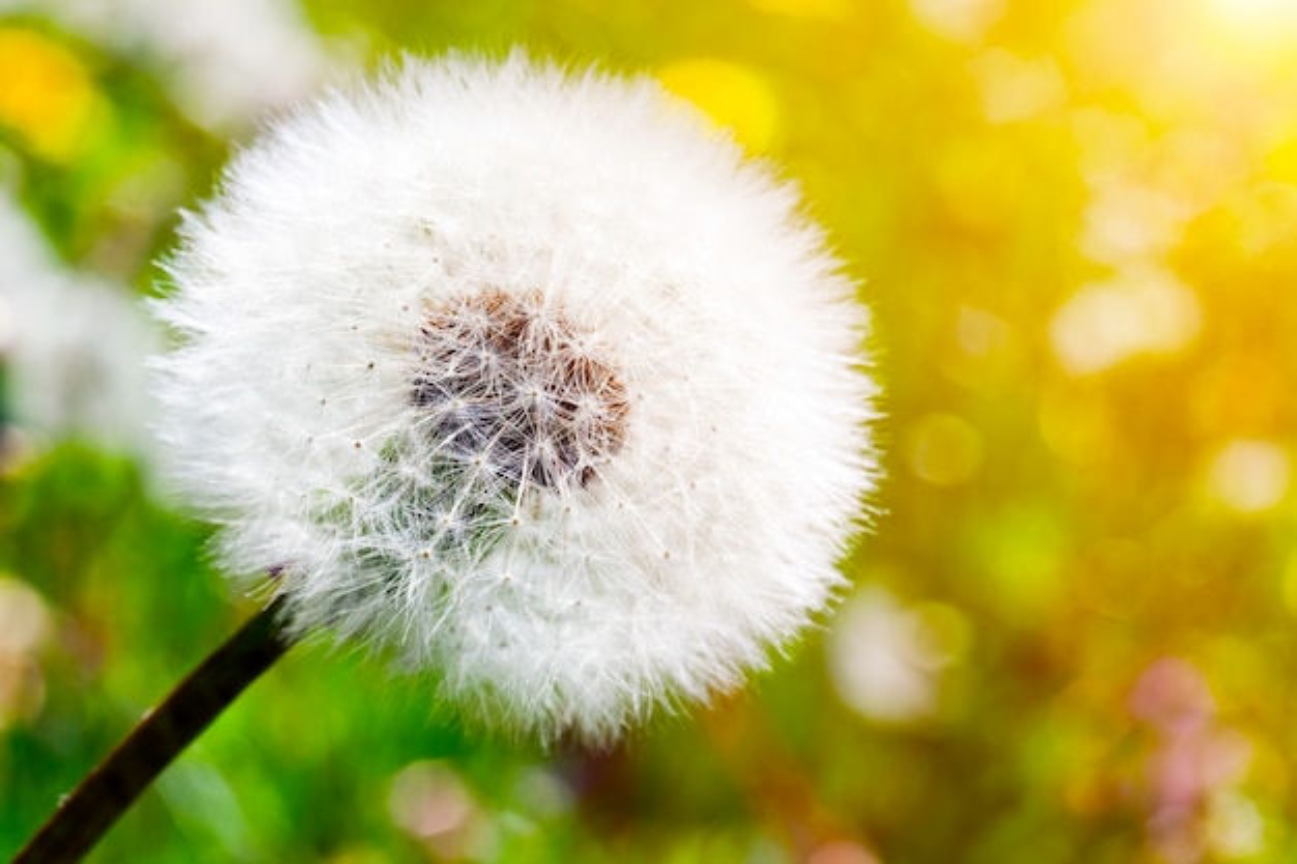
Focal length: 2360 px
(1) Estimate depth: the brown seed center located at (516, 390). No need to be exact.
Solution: 14 cm
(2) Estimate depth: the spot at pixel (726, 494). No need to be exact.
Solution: 14 cm
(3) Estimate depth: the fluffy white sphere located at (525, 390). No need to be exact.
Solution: 14 cm
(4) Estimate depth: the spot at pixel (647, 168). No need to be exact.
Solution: 15 cm
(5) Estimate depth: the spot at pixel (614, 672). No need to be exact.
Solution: 14 cm
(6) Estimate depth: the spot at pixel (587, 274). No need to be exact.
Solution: 14 cm
